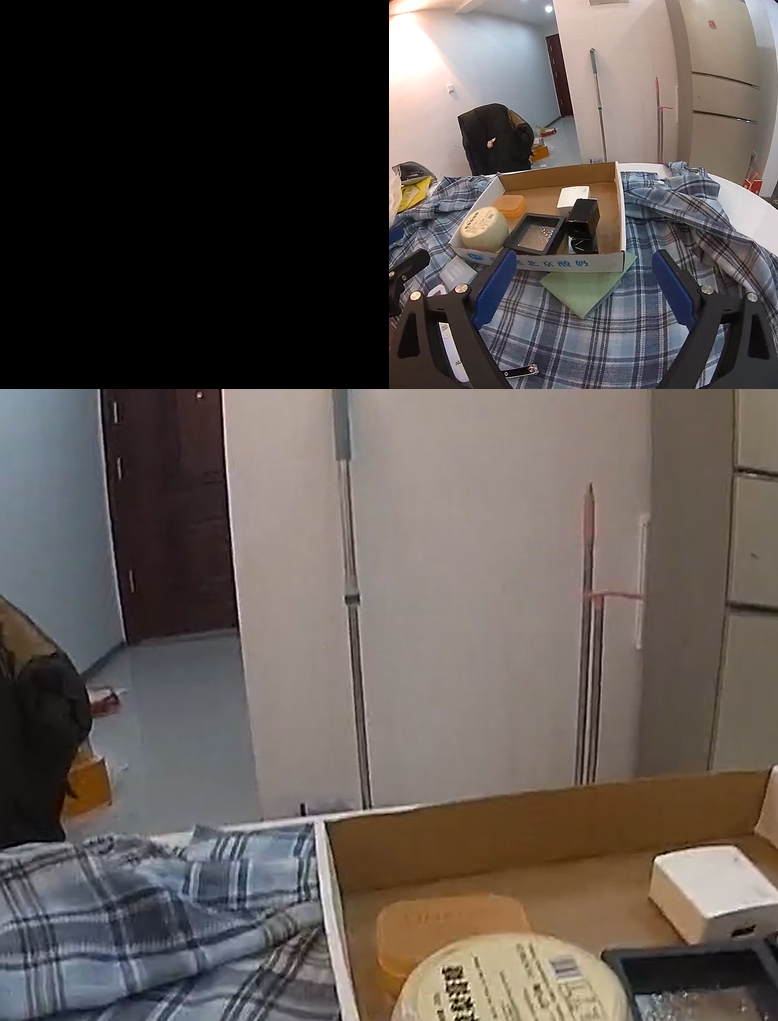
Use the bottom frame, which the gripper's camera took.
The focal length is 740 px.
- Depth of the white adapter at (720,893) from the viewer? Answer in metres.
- 0.280 m
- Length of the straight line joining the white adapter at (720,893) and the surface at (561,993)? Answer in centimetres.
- 12.6 cm
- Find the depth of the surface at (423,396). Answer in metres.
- 1.547 m
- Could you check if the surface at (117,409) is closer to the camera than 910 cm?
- yep
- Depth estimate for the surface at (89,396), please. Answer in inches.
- 149.5 in
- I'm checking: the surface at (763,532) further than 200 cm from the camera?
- nope
